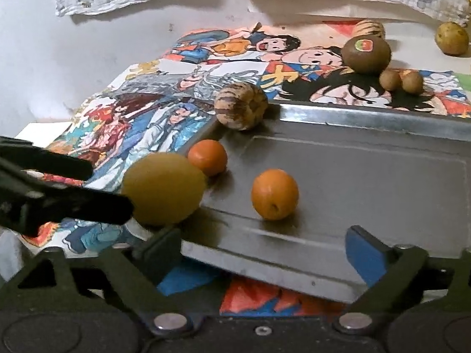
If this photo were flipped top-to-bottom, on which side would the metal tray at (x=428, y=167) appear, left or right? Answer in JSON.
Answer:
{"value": "right"}
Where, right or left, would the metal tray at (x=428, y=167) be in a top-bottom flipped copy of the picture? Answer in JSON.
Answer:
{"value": "right"}
